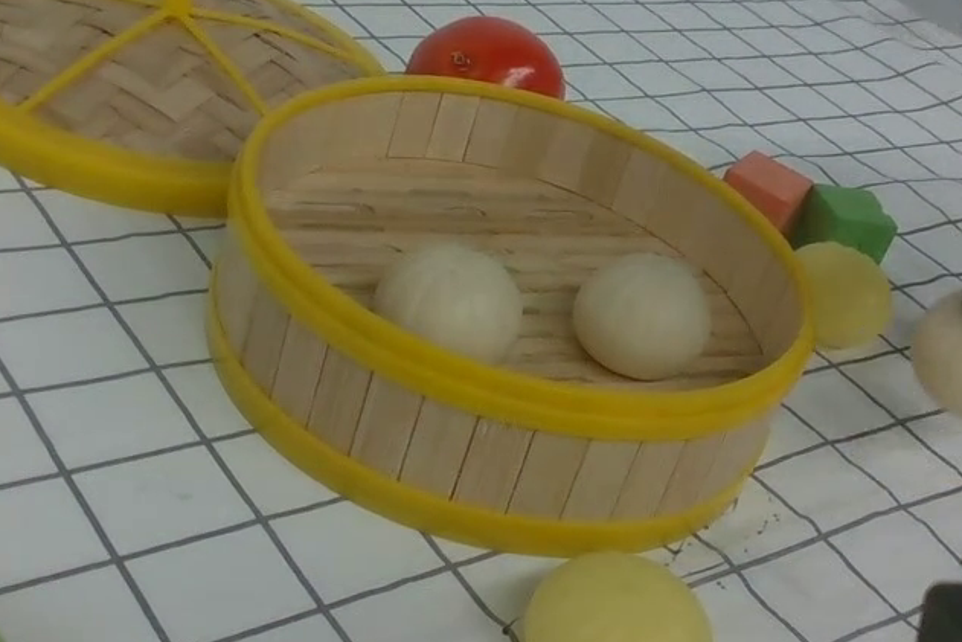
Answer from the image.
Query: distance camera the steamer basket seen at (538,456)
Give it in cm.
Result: Roughly 43.3 cm from the viewpoint.
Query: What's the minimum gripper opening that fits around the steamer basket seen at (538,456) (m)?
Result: I'd put it at 0.193 m.
